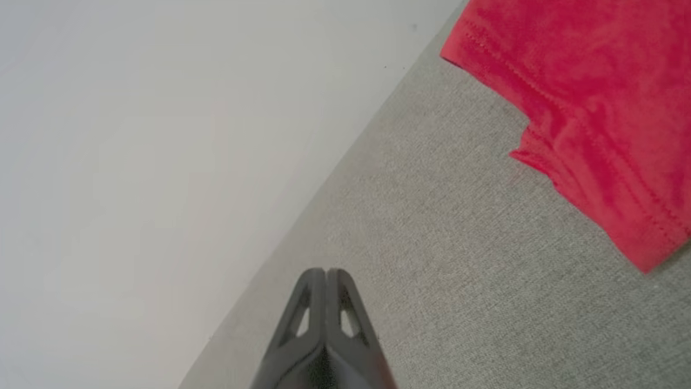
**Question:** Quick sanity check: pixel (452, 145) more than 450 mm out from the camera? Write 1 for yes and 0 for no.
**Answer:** 0

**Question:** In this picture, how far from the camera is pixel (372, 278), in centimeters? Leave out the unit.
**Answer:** 29.1

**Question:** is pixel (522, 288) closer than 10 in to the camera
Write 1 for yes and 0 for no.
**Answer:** 1

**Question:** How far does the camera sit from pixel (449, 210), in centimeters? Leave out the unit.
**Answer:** 25.5

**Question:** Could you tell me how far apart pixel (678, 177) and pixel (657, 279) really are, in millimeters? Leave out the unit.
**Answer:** 38

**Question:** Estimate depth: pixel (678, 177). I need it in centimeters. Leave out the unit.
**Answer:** 14.0

